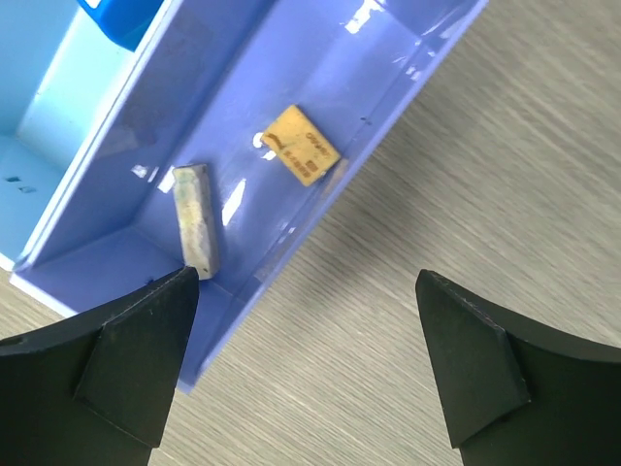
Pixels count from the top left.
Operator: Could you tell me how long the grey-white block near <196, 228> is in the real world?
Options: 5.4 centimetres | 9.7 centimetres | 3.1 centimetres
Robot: 5.4 centimetres
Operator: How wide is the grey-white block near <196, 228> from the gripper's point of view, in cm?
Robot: 1.7 centimetres
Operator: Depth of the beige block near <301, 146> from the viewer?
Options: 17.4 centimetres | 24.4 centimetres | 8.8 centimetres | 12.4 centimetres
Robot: 17.4 centimetres
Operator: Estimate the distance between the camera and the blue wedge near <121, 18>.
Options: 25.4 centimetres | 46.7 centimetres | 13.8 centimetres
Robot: 13.8 centimetres
